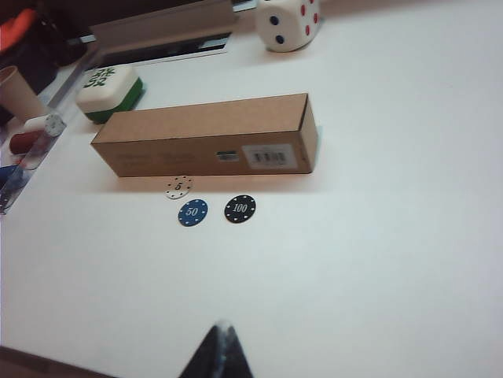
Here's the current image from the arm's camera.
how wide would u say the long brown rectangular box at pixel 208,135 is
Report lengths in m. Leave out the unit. 0.091
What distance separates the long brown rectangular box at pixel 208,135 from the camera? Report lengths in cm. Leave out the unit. 41.3
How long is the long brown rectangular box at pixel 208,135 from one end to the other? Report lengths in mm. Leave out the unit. 296
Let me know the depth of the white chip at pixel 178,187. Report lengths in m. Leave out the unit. 0.470
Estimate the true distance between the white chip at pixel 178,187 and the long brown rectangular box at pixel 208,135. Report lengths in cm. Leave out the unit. 9.6
